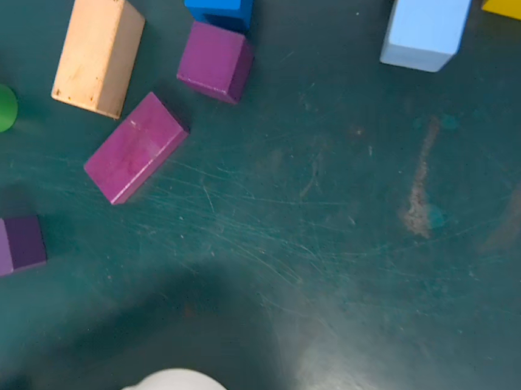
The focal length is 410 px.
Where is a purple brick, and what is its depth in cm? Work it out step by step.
Pixel: (149, 135)
Edge pixels: (99, 187), (169, 113)
Size in the image = sqrt((169 - 99)^2 + (187 - 113)^2) = 102 px
Actual size ≈ 5.7 cm
Distance from the camera = focal length * actual size / size in the image = 410 * 5.7 / 102 = 22.9 cm
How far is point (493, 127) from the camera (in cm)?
20.4
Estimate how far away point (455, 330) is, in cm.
20.6
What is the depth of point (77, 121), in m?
0.254
